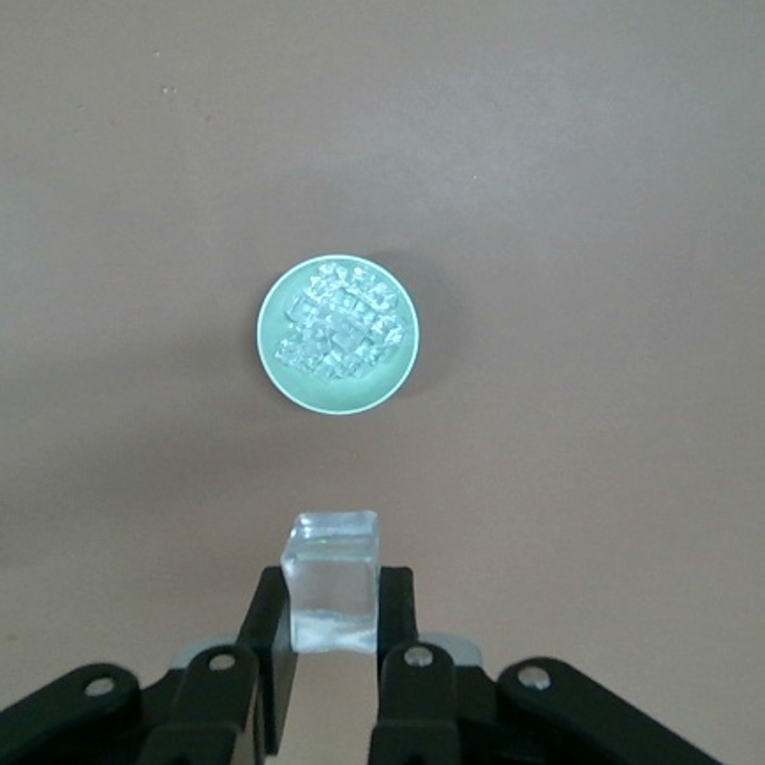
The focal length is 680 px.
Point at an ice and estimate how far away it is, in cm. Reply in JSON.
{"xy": [332, 571], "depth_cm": 14.7}
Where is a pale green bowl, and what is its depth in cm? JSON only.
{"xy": [319, 395], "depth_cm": 58.9}
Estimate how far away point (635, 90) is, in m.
0.580
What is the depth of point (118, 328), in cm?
61.3
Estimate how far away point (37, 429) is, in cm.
63.0
